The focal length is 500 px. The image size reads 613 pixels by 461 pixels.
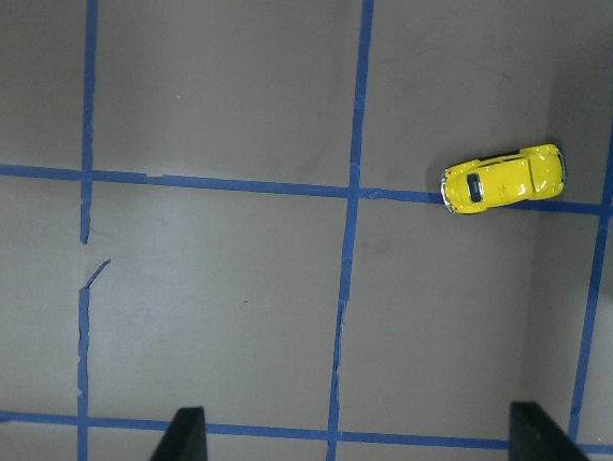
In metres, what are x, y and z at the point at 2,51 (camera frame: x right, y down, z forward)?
(-0.272, -0.160, 0.451)

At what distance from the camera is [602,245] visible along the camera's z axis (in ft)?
1.52

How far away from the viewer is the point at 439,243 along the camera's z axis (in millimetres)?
468

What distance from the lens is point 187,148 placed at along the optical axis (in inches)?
18.09

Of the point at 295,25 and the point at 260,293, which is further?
the point at 260,293

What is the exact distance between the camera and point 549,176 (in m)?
0.43

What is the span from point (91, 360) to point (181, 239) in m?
0.15

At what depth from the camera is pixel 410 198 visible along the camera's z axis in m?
0.46

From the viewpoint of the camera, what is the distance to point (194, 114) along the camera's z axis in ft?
1.50

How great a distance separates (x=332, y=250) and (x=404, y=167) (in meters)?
0.10

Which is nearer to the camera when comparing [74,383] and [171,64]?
[171,64]

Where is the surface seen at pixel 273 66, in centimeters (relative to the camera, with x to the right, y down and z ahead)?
(-2.9, -14.8, 44.9)

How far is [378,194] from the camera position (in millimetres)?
462

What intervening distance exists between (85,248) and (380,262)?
27.8 centimetres

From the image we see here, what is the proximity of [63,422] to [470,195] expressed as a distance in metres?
0.45

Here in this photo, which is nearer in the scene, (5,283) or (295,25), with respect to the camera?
(295,25)

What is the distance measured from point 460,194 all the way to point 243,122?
206mm

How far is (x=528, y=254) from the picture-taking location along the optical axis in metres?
0.47

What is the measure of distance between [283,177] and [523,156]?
215mm

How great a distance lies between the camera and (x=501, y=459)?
49.4 cm

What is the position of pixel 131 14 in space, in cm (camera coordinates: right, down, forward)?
(-15.5, -19.2, 44.6)
